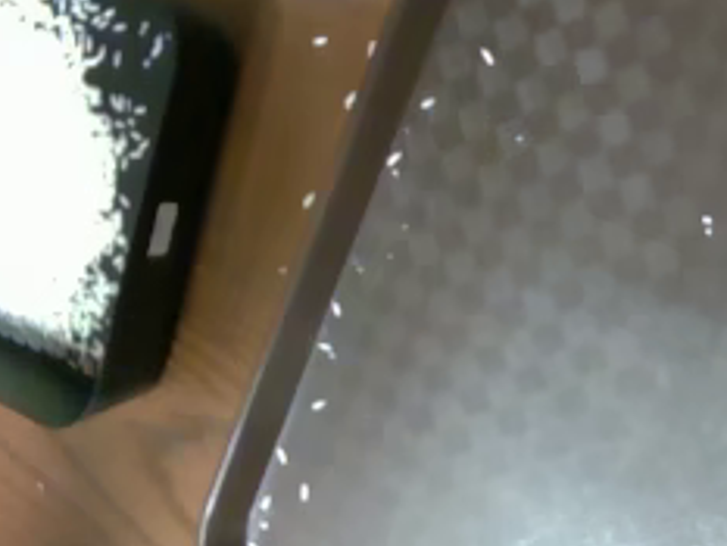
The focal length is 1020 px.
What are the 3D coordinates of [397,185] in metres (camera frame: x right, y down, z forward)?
(0.015, -0.034, 0.405)

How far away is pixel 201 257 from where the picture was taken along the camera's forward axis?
0.46m

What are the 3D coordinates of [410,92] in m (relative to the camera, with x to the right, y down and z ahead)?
(0.020, -0.071, 0.401)

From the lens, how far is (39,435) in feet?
1.70

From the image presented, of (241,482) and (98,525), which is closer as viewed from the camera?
(241,482)

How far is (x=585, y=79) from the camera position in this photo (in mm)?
361

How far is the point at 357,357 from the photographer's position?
1.367 ft

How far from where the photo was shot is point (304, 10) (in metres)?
0.43

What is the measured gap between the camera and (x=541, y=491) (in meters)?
0.37

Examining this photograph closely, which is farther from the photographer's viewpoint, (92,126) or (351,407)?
(92,126)

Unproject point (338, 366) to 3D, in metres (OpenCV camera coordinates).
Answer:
(-0.008, 0.038, 0.422)

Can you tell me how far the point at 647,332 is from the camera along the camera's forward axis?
1.145ft

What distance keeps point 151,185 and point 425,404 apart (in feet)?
0.46

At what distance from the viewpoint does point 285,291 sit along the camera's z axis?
17.03 inches

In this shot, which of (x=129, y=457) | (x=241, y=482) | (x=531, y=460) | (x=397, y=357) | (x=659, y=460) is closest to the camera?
(x=659, y=460)

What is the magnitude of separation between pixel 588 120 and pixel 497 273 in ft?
0.22

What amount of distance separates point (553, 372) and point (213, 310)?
0.16 m

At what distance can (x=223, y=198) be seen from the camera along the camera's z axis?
1.494 feet

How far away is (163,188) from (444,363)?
13.6cm

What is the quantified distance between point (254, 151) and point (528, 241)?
0.13 m

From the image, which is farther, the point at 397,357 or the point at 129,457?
the point at 129,457

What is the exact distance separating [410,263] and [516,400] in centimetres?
6.9

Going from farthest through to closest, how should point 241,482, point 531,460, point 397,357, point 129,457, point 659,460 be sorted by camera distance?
point 129,457
point 241,482
point 397,357
point 531,460
point 659,460
